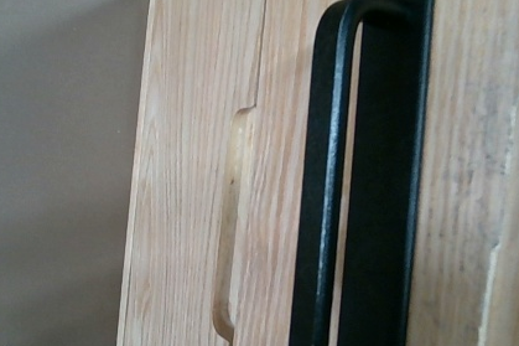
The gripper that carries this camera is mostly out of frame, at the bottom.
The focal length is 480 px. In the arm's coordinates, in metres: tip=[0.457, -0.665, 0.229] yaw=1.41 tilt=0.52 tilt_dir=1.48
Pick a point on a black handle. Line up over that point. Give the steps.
Black handle: pixel (354, 212)
Spot straight below the gripper: (37, 219)
Gap right in the image: about 0.065 m
Gap up in the image: about 0.039 m
Image right, in the arm's axes = (cos(yaw), sin(yaw)) = (cos(1.41), sin(1.41)) = (0.160, 0.987)
Image up, in the arm's axes = (-sin(yaw), cos(yaw)) = (-0.987, 0.160)
Move = gap right * image right + gap up * image up = 0.065 * (0.160, 0.987) + 0.039 * (-0.987, 0.160) = (-0.028, 0.070) m
Target = tip + move = (0.457, -0.665) + (-0.028, 0.070) = (0.429, -0.595) m
Distance to move = sqrt((-0.028)^2 + 0.070^2) = 0.075 m
Lined up to begin with (within 0.02 m)? 0.075 >= 0.02, so no
